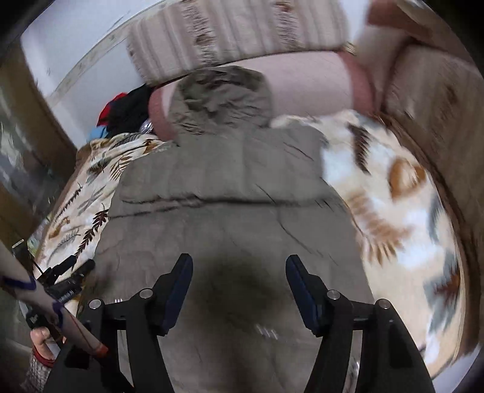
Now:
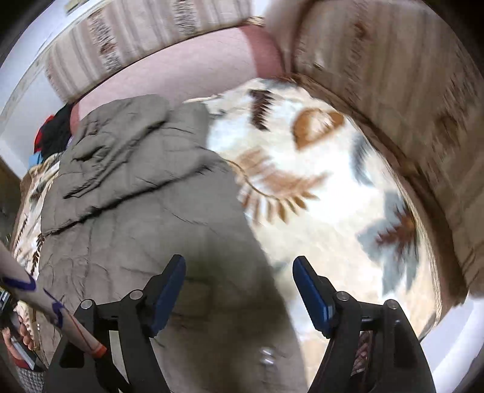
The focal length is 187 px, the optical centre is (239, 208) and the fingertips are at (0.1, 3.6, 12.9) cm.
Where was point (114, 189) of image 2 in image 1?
[225, 186]
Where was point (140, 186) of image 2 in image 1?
[257, 196]
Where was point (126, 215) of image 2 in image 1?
[235, 222]
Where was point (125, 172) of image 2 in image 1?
[241, 172]
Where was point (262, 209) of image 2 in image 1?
[365, 251]
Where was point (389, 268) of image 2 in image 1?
[437, 313]
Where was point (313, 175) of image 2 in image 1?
[402, 227]
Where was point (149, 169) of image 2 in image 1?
[271, 181]
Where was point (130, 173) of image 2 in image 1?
[247, 177]
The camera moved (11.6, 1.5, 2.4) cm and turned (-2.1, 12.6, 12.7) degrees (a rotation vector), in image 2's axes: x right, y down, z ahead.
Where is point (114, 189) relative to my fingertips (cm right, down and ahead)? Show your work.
Match in image 1: (225, 186)
Lens distortion: too large to triangulate
Estimated depth ≈ 24.4 cm
Right of the camera ≈ -19.6 cm
Down from the camera ≈ -2.9 cm
From the fingertips = (right, down, depth) − fingertips = (-19.6, -2.9, 24.4) − (0.1, 3.6, 12.9) = (-19.7, -6.5, 11.5) cm
Would the fingertips close on that exact spot? no
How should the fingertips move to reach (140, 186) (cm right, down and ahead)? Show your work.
Match in image 1: (257, 196)
Lens distortion: too large to triangulate
Estimated depth ≈ 24.6 cm
Right of the camera ≈ -14.5 cm
Down from the camera ≈ -3.2 cm
From the fingertips = (right, down, depth) − fingertips = (-14.5, -3.2, 24.6) − (0.1, 3.6, 12.9) = (-14.6, -6.8, 11.7) cm
Would the fingertips close on that exact spot? no
